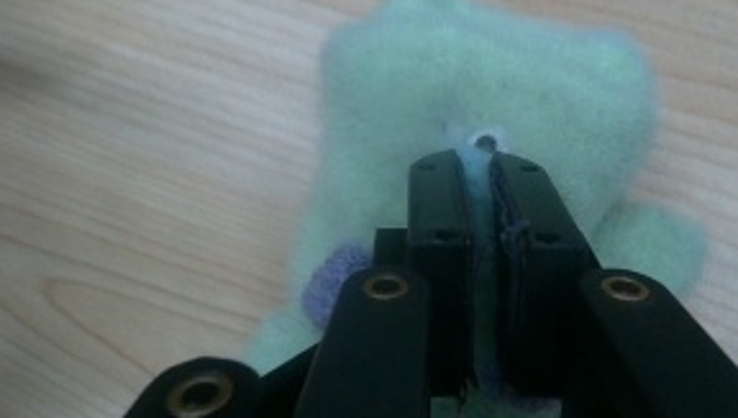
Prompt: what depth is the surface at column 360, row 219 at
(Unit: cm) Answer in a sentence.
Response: Measured from the camera, the surface at column 360, row 219 is 9.5 cm away.

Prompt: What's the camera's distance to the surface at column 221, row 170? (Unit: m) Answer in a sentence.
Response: The surface at column 221, row 170 lies at roughly 0.157 m from the camera.

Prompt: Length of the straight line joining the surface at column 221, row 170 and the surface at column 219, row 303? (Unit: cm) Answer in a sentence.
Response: The surface at column 219, row 303 lies at a distance from the surface at column 221, row 170 of about 3.7 cm.

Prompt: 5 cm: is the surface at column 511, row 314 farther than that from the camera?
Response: yes

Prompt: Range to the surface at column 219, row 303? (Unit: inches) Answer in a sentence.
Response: From the lens, the surface at column 219, row 303 is about 5.6 in away.

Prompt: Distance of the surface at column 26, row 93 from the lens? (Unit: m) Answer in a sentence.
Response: The surface at column 26, row 93 has a depth from the camera of 0.173 m.

